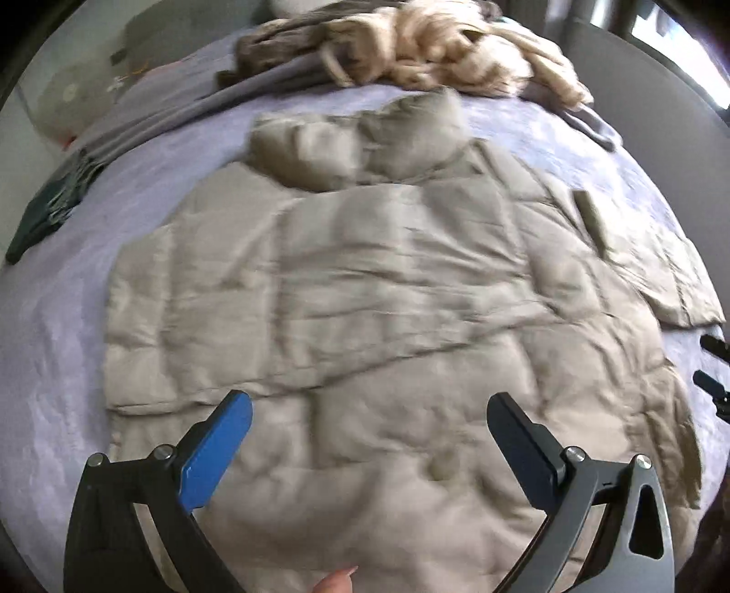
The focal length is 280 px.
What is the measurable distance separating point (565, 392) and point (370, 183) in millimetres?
226

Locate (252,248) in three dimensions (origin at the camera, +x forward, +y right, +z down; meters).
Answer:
(0.187, -0.082, -0.045)

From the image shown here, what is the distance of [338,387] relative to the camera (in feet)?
0.527

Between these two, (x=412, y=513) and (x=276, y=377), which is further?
(x=276, y=377)

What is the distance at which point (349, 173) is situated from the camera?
22.6 centimetres

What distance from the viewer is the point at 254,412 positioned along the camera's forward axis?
158 mm

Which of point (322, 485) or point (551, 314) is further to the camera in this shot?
point (551, 314)

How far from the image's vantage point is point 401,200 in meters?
0.195

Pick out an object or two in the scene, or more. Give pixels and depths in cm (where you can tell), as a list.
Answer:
- beige quilted jacket (388, 297): 16.8 cm
- lavender bedspread (55, 319)
- dark green folded cloth (41, 215)

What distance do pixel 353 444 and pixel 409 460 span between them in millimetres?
32

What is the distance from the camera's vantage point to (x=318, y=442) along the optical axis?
0.146 metres

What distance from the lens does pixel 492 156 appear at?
9.16 inches

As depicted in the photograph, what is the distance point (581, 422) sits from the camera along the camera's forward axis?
0.440ft

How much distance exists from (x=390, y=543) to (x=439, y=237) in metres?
0.187

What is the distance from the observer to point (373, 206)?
0.193 meters

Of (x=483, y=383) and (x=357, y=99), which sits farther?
(x=357, y=99)

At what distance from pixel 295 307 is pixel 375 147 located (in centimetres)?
16.7

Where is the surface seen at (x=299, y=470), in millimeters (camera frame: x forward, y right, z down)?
(135, -38, 88)
